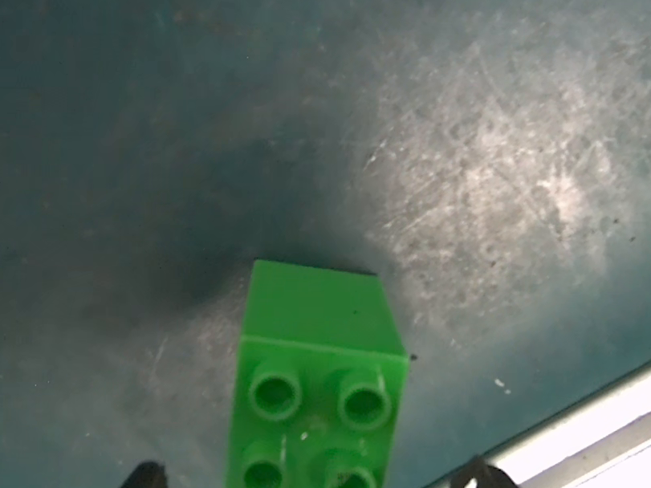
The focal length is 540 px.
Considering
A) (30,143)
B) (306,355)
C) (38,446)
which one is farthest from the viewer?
(38,446)

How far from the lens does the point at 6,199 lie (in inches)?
4.83

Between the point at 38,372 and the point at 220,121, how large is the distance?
0.247 ft

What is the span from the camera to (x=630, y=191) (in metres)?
0.13

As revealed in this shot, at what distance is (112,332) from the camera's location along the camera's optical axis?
13.4 centimetres

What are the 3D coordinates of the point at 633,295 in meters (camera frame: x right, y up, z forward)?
(0.077, -0.011, 0.139)

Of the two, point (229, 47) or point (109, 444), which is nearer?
point (229, 47)

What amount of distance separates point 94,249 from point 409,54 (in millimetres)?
84

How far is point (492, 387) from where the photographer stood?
0.14 meters

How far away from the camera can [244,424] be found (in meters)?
0.10

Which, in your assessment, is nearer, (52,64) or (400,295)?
(52,64)

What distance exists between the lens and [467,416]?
0.480 ft

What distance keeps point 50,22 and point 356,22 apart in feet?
0.21

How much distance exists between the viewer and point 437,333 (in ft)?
0.46

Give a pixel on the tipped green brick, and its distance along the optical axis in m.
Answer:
(317, 386), 0.097 m

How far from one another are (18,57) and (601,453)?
17.3cm

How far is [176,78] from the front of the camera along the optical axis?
11.6 centimetres

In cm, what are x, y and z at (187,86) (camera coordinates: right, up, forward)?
(-3.1, 3.3, 11.7)
